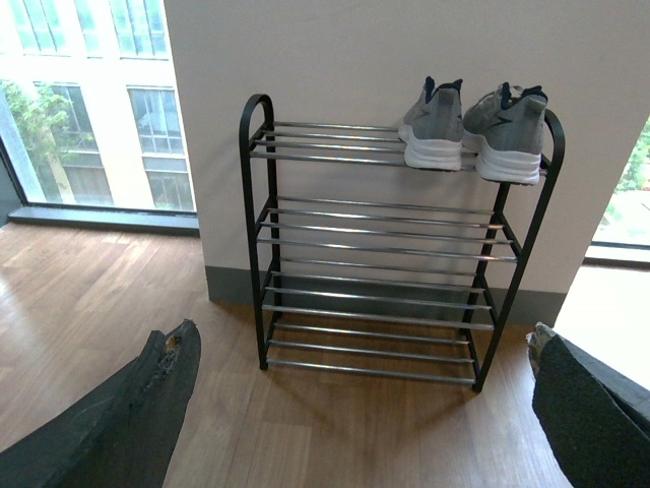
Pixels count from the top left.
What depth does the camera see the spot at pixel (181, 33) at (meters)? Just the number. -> 0.729
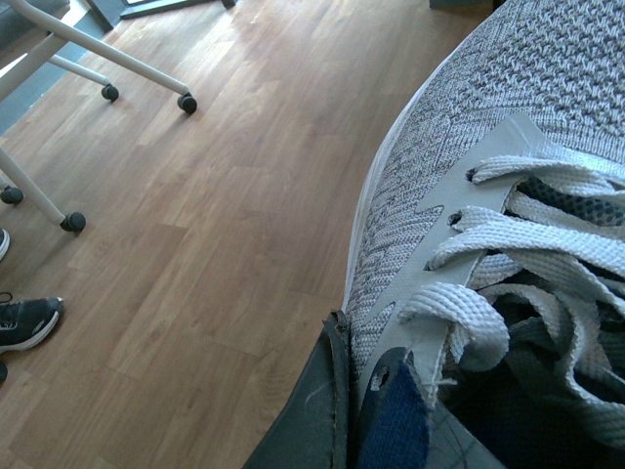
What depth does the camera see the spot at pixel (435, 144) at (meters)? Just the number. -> 0.114
